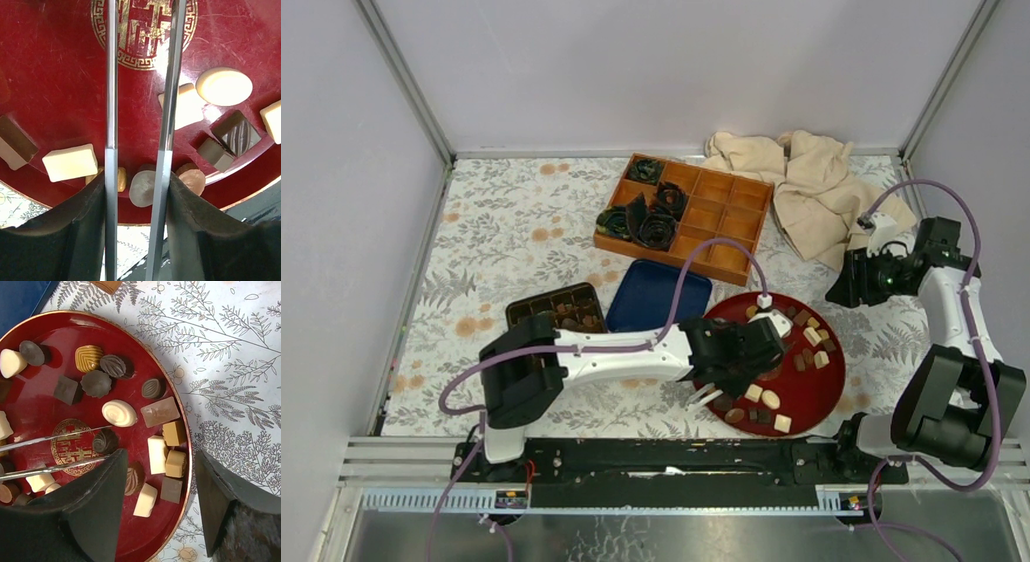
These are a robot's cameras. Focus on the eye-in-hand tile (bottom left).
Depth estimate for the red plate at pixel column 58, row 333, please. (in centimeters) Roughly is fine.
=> About 29 cm.
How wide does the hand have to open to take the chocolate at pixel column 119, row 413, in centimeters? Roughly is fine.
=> About 3 cm.
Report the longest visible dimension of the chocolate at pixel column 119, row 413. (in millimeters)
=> About 39 mm.
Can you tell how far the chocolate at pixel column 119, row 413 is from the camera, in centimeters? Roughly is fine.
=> About 26 cm.
